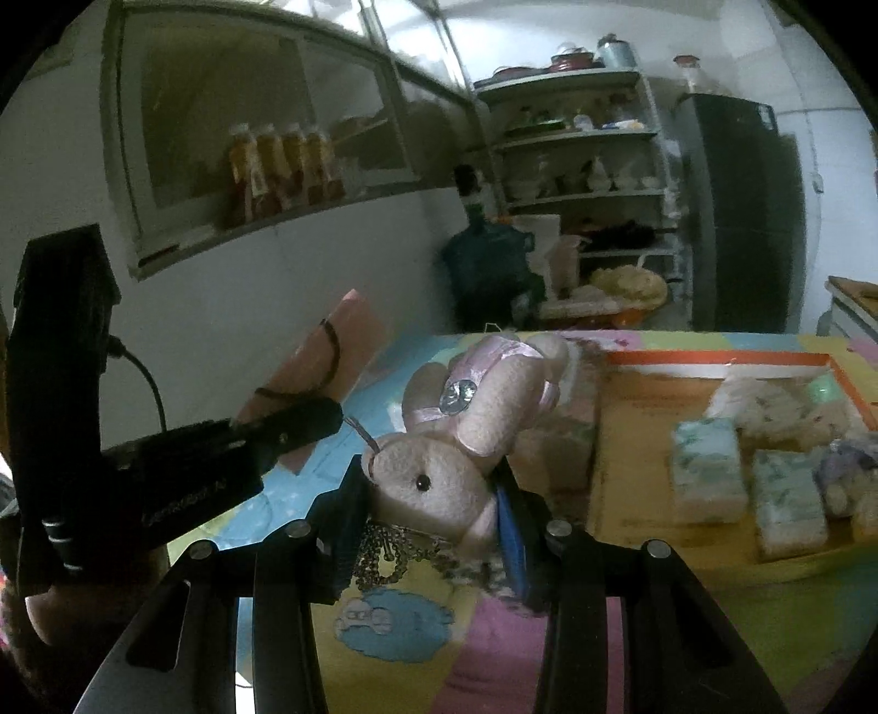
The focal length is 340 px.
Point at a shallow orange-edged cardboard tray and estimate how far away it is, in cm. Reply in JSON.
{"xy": [631, 440], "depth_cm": 23.5}
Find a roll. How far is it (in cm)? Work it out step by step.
Location: (324, 363)
Edges: (293, 352), (344, 399)
Size in the image = √((344 - 293)² + (399 - 352)²) = 69 px
Actual size ≈ 3.5 cm
Distance = focal length × actual size / size in the image = 340 × 3.5 / 69 = 17.2 cm
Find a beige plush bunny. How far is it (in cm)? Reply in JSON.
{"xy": [439, 473], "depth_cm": 9.7}
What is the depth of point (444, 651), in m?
0.14
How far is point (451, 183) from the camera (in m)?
1.21
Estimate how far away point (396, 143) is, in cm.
100.0
